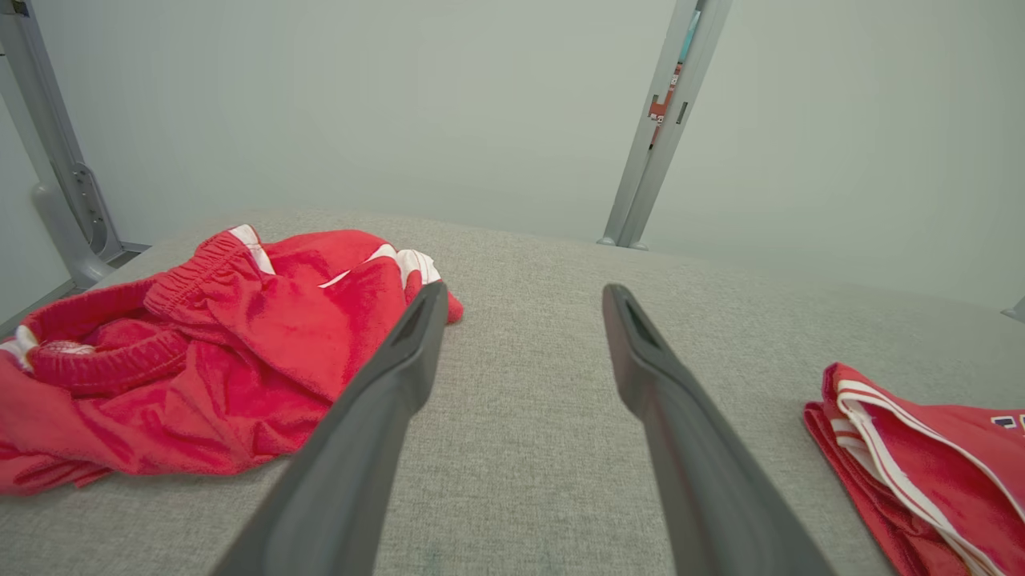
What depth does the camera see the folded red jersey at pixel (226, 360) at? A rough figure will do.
8 inches.
